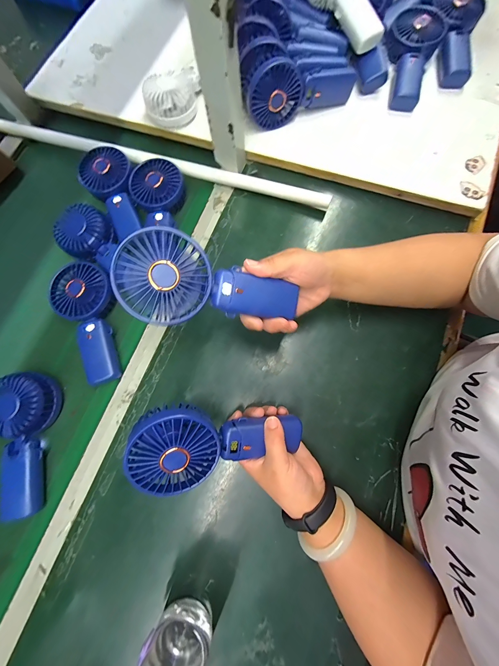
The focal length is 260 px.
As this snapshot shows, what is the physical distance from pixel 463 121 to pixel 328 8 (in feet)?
0.999

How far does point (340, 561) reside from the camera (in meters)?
0.267

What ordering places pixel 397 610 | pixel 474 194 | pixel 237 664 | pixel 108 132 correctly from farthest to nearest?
pixel 108 132, pixel 474 194, pixel 237 664, pixel 397 610

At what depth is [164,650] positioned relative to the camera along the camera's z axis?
28.0cm

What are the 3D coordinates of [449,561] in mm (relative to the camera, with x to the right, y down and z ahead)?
(152, 174, 197)

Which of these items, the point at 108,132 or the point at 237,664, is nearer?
the point at 237,664

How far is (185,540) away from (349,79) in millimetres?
722

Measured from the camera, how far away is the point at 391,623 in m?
0.248

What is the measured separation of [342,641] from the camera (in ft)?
0.972

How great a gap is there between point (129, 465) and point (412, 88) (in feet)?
2.200

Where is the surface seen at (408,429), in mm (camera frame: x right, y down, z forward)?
(215, 130, 349)

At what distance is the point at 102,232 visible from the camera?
1.343 ft

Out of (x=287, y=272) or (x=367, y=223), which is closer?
(x=287, y=272)

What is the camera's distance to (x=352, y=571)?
0.867ft

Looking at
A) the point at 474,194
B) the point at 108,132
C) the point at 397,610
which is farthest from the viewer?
the point at 108,132

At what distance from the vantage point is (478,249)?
1.024 ft

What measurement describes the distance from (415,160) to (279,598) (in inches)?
25.88

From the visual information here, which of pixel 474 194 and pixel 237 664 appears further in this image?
pixel 474 194

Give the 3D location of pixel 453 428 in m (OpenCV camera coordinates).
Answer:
(0.178, 0.083, 0.226)

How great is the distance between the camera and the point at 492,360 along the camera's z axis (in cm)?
22.0

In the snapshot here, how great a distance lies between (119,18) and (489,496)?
0.939 metres

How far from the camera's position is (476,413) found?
0.211 metres

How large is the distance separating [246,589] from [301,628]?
0.239 feet
